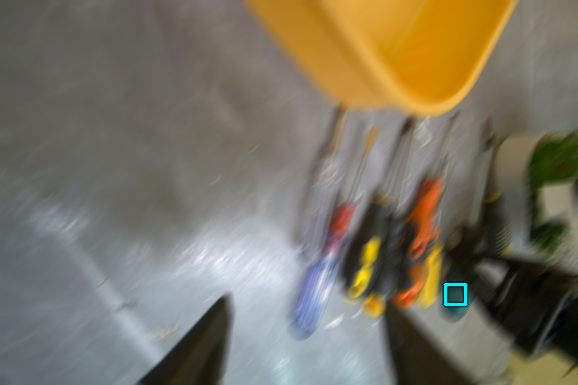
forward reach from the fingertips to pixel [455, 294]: 115 mm
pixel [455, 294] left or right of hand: Right
